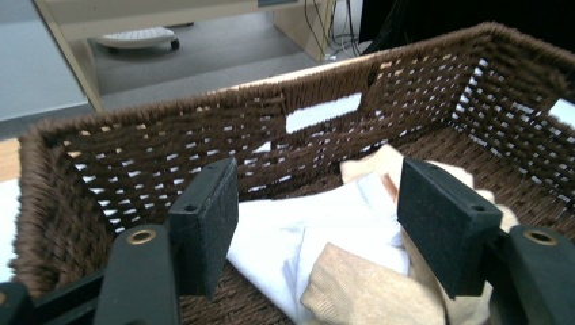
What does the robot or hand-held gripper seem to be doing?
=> It seems to be reaching into a basket to pick up or put down pieces of cloth.
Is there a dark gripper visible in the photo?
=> Yes, two dark gripper fingers can be seen in the photo.
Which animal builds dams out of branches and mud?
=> Beavers build dams out of branches and mud.
Could you estimate how far the white cloth at (299, 234) is from the camera?
=> 21.5 cm
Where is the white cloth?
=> The white cloth is inside the brown woven basket, next to some beige cloth.
Please tell me whether the surface at (553, 220) or the surface at (187, 54) is farther from the camera.
=> the surface at (187, 54)
